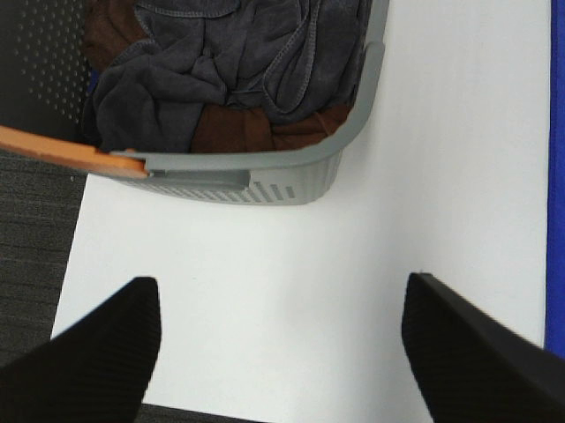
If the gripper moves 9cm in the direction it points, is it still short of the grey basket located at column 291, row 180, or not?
Yes.
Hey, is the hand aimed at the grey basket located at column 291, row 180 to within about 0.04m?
Yes.
